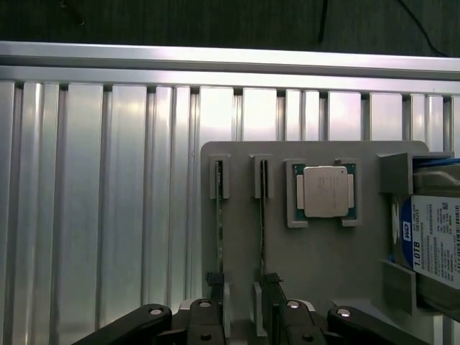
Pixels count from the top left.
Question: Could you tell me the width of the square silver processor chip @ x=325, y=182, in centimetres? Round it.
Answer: Approximately 4 centimetres.

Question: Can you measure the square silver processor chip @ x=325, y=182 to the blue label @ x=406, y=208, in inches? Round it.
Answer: approx 3 inches

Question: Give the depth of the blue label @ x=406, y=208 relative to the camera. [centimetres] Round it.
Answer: Its depth is about 23 centimetres.

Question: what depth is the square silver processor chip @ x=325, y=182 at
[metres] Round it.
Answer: The square silver processor chip @ x=325, y=182 sits about 0.24 metres away.

